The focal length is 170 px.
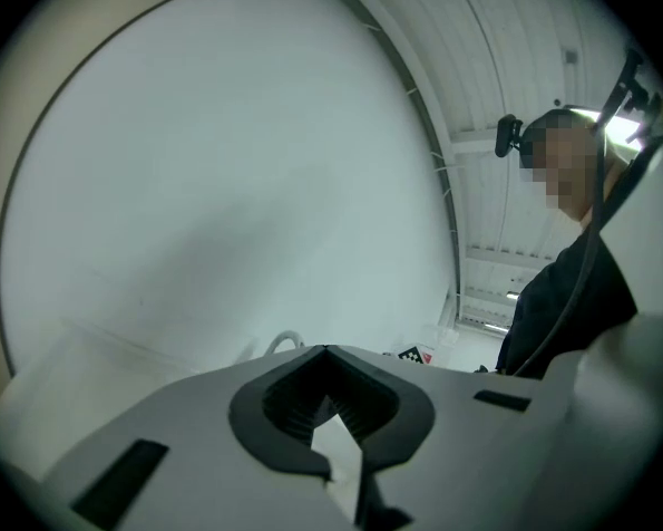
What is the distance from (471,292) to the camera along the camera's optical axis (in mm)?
3521

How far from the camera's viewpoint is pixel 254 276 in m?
0.437

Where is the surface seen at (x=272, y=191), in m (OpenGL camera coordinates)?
(-0.165, 0.209, -0.433)

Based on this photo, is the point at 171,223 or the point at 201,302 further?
the point at 201,302

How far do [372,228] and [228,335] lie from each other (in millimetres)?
713

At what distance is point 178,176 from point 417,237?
4.438ft

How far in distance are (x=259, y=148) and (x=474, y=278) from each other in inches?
170.47

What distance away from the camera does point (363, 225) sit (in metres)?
0.728

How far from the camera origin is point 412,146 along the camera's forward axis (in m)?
1.007

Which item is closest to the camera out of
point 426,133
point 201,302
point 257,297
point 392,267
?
point 201,302

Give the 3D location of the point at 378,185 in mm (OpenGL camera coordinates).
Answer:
(231, 390, -764)

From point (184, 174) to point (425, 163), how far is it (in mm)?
1597

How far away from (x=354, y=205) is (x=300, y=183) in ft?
0.875

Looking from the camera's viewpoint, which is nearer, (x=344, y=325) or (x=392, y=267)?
(x=344, y=325)

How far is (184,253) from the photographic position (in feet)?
1.015

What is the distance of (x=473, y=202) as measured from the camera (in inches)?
66.23

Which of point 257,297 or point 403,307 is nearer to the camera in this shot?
point 257,297

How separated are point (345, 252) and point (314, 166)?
341mm

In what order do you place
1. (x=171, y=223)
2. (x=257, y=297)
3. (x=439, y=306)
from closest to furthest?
(x=171, y=223) → (x=257, y=297) → (x=439, y=306)

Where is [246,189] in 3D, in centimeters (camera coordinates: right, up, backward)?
(-21.8, 19.9, -38.4)

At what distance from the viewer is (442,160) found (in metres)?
1.301

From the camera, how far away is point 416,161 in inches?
41.88

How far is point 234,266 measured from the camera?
0.397 metres
